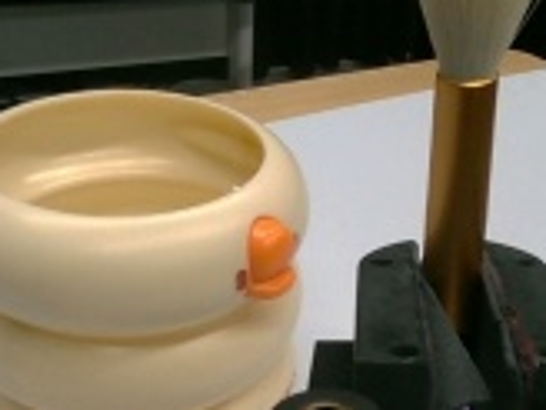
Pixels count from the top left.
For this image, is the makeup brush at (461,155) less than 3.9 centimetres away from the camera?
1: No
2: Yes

1

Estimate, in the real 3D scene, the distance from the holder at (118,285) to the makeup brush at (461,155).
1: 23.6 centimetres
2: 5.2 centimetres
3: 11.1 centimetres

3

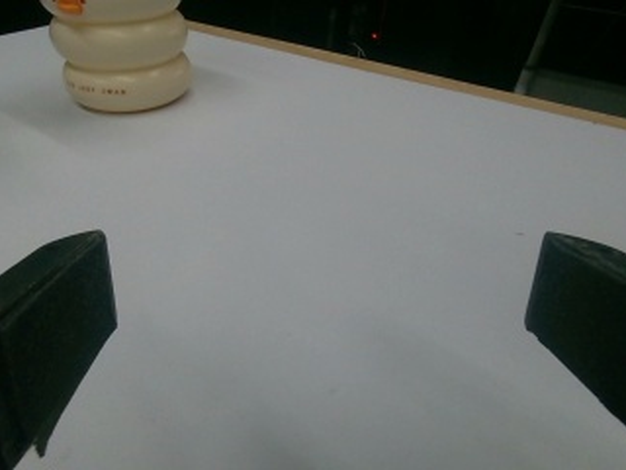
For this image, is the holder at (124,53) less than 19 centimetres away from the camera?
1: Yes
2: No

2

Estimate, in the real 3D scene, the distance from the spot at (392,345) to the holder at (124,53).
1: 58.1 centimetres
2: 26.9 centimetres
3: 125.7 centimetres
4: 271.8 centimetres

2

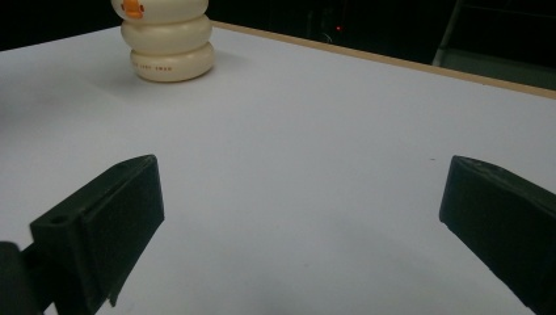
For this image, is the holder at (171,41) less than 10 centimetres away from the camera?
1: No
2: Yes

1

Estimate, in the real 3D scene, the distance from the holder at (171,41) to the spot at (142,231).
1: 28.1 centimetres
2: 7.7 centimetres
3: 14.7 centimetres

1

